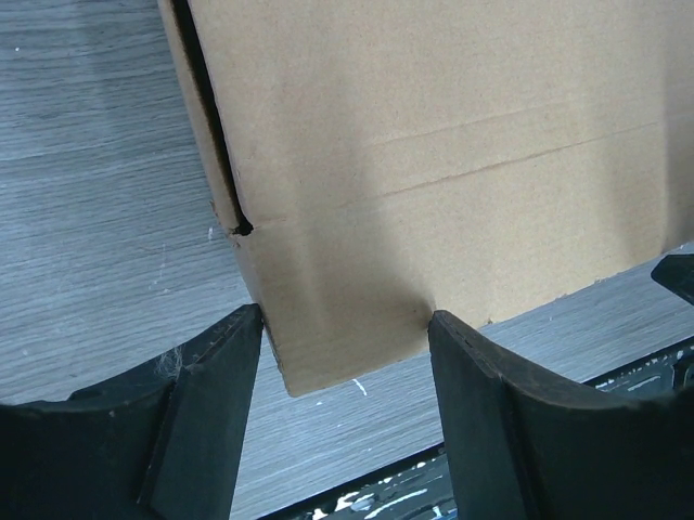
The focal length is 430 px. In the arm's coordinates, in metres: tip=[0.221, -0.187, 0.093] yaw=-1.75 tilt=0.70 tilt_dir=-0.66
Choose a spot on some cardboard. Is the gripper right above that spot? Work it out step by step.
Cardboard: at (475, 159)
Going straight down, the gripper lands at: (341, 310)
Gap right in the picture ≈ 0.046 m
Gap up in the picture ≈ 0.052 m
Picture right, in the arm's axes = (cos(yaw), sin(yaw)) = (cos(-1.75), sin(-1.75)) = (-0.178, -0.984)
Picture up, in the arm's axes = (-sin(yaw), cos(yaw)) = (0.984, -0.178)
Move = gap right × picture right + gap up × picture up = 0.046 × (-0.178, -0.984) + 0.052 × (0.984, -0.178) = (0.043, -0.055) m
Goal = tip + move = (0.221, -0.187) + (0.043, -0.055) = (0.264, -0.242) m
Length of the move = √(0.043² + (-0.055)²) = 0.070 m
Lined up (within 0.02 m)? 0.070 ≥ 0.02, so no
